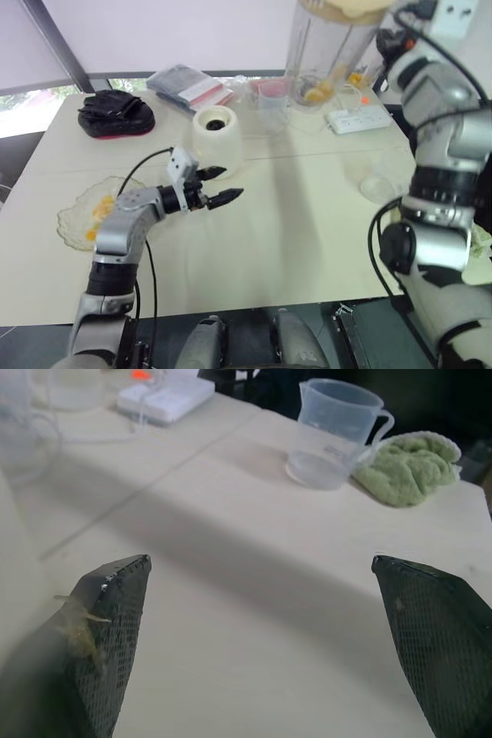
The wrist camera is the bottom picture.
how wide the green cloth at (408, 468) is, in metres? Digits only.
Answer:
0.130
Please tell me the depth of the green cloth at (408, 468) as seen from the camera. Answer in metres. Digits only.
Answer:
0.438
